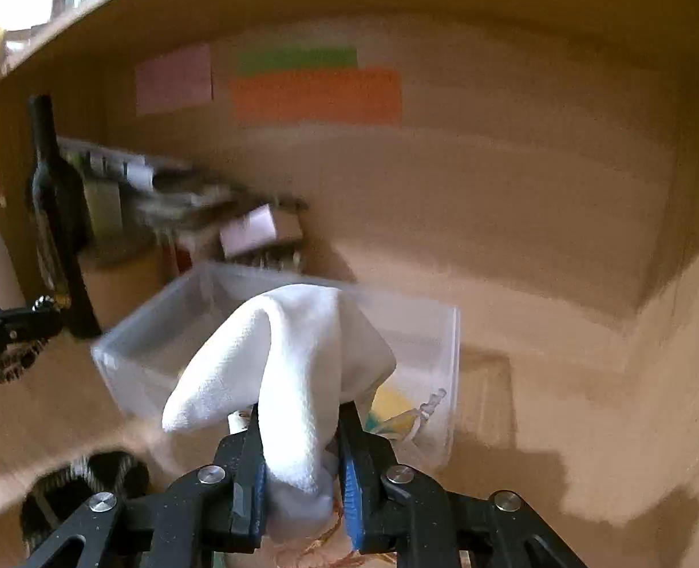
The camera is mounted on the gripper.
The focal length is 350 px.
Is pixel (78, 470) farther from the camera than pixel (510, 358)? no
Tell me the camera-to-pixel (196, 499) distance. 58 millimeters
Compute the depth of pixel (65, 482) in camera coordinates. 160 millimeters
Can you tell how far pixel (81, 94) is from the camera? 376 millimeters
